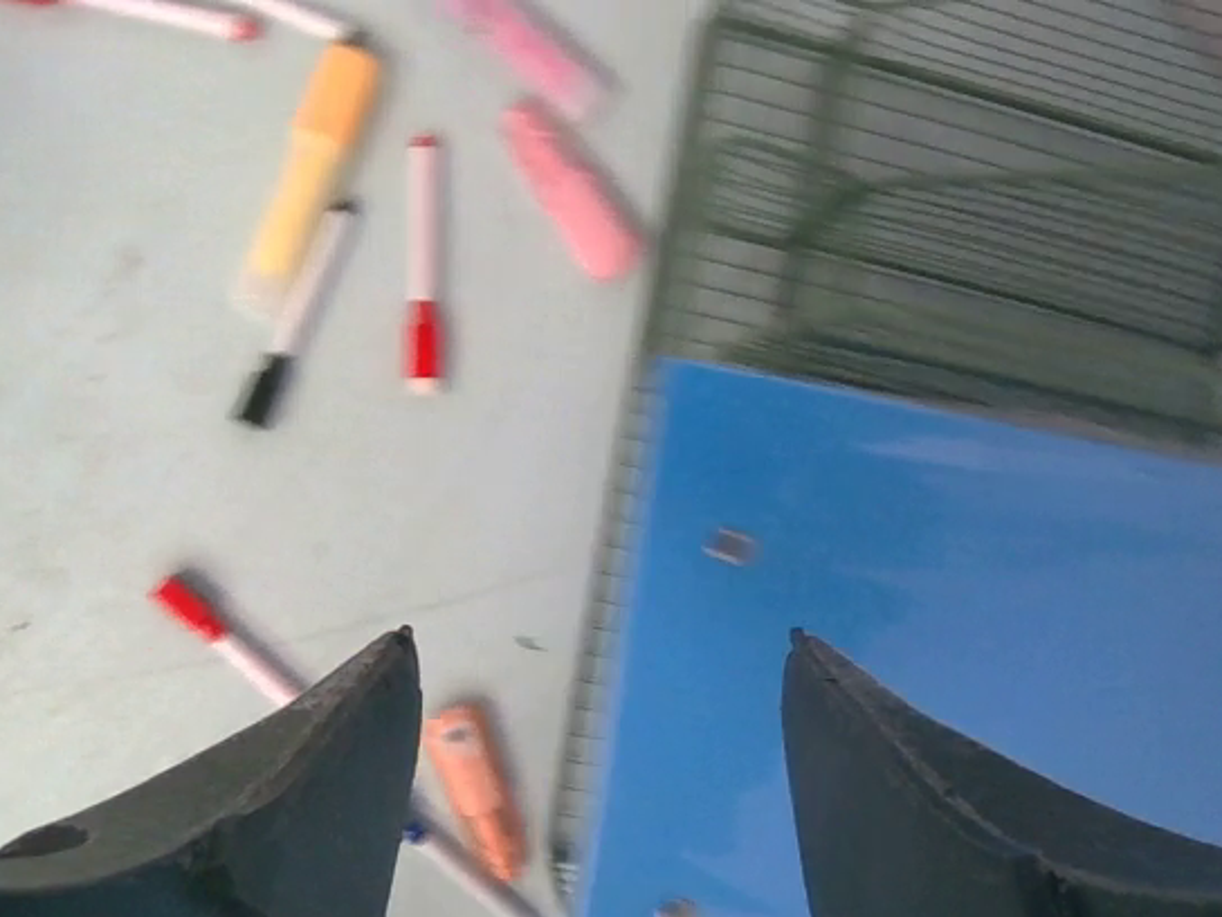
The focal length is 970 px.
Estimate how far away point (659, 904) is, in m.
0.230
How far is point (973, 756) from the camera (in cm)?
9.7
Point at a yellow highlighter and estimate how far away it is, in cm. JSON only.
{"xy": [340, 95], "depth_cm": 40.2}
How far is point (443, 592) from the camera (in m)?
0.441
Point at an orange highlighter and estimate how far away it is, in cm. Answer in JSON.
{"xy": [459, 747], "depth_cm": 43.4}
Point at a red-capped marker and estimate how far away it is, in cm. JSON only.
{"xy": [425, 324], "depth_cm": 42.1}
